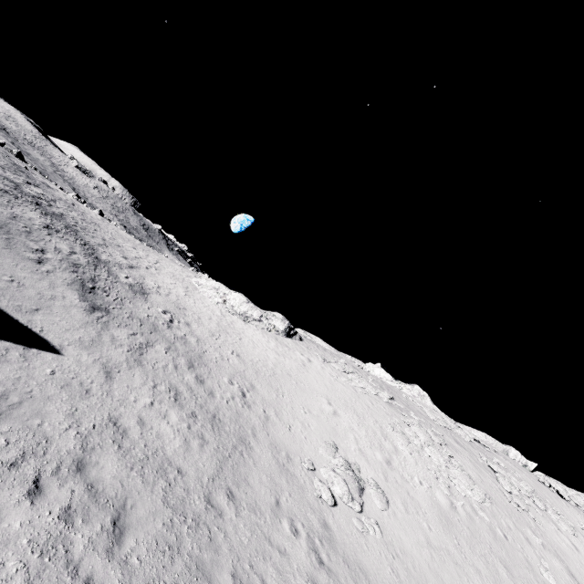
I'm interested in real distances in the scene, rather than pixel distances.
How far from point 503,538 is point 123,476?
76.4 feet

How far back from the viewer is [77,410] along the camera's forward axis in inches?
358

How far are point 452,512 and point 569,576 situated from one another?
9.60 m

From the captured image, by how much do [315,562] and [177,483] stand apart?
547 centimetres

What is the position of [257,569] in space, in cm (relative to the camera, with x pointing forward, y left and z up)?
(833, 98, -792)

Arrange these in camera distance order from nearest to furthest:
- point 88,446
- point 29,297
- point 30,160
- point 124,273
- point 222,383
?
point 88,446 < point 29,297 < point 222,383 < point 124,273 < point 30,160

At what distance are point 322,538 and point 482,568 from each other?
10929mm

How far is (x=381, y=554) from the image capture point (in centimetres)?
1246

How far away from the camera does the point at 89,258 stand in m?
20.5

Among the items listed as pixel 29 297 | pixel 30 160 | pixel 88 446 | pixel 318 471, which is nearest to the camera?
pixel 88 446

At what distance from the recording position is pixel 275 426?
54.2ft

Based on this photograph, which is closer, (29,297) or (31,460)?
(31,460)

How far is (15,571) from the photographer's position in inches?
201

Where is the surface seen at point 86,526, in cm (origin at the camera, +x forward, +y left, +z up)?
(646, 456, -518)

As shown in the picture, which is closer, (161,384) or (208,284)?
(161,384)

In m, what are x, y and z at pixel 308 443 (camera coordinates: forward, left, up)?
(17.03, -0.98, -8.81)

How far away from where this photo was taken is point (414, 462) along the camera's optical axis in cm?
2152

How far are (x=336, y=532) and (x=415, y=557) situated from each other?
191 inches

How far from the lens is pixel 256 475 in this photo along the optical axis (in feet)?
39.6

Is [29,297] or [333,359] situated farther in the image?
[333,359]

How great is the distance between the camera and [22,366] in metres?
9.03

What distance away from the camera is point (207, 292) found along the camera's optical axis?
34.9 metres

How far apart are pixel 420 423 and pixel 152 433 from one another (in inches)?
997
